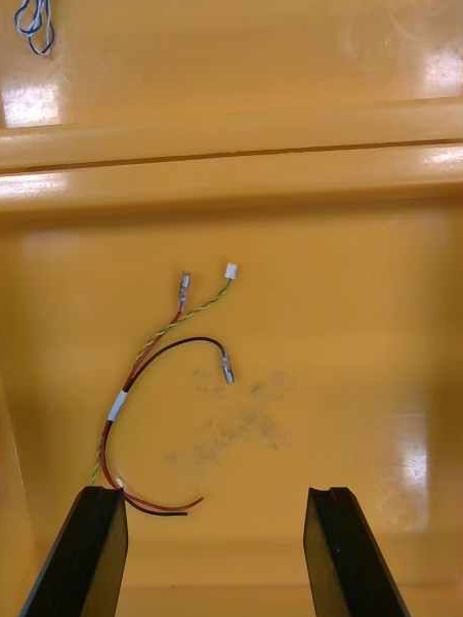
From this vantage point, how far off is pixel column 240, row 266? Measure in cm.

about 23.3 centimetres

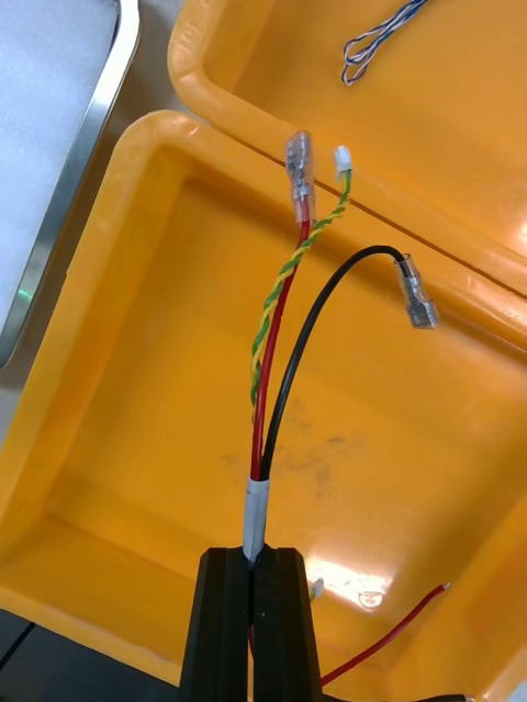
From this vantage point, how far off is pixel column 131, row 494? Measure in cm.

about 31.5 centimetres

